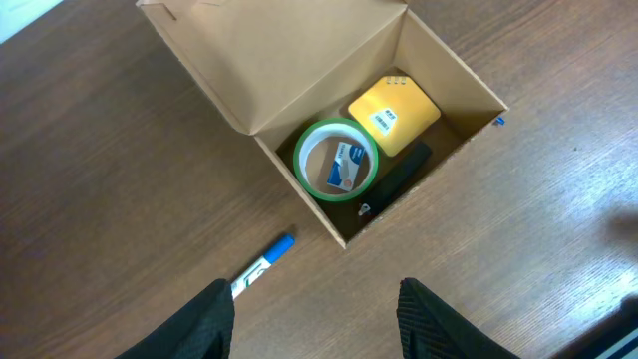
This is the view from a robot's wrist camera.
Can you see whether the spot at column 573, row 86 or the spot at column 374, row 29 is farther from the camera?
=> the spot at column 573, row 86
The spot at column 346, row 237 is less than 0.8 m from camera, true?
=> yep
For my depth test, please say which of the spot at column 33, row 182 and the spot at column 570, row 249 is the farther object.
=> the spot at column 33, row 182
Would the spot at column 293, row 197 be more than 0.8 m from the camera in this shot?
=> nope
